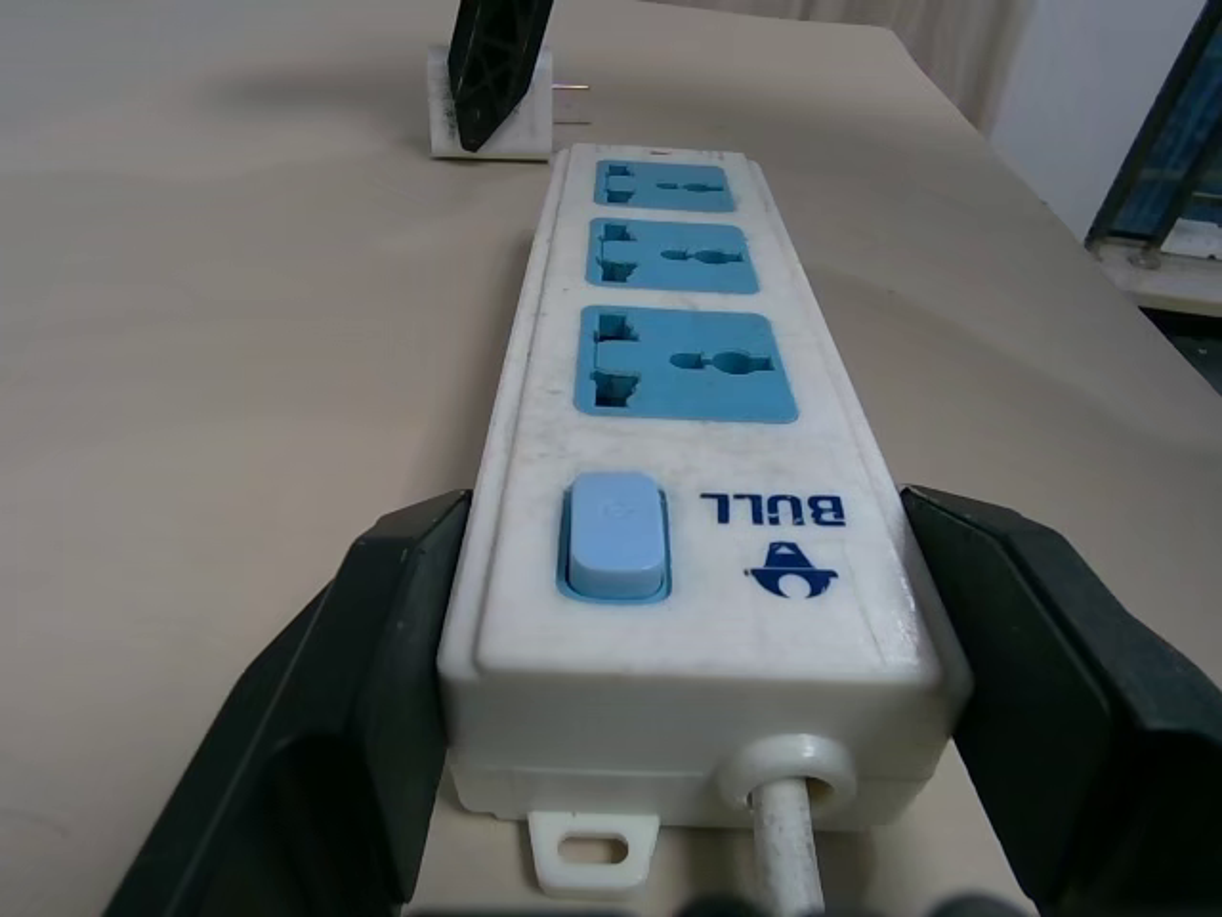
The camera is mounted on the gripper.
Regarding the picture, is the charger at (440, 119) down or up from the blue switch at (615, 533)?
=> up
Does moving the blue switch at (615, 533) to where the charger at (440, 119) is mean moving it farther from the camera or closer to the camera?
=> farther
